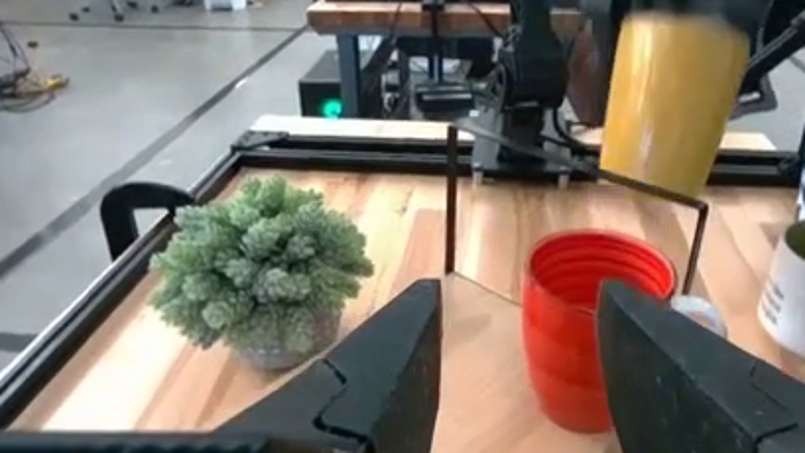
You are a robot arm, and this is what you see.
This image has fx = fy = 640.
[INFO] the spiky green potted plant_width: 14.0cm
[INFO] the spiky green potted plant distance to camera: 44.6cm
